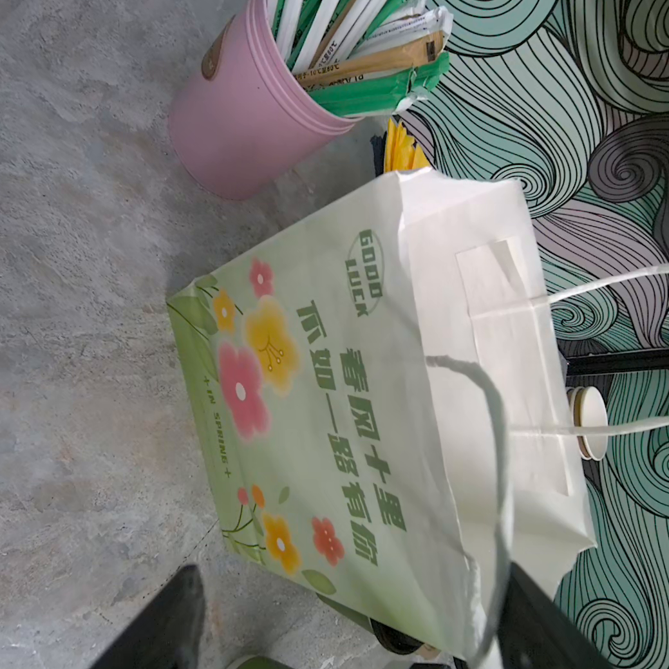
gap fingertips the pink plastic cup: 31.8 cm
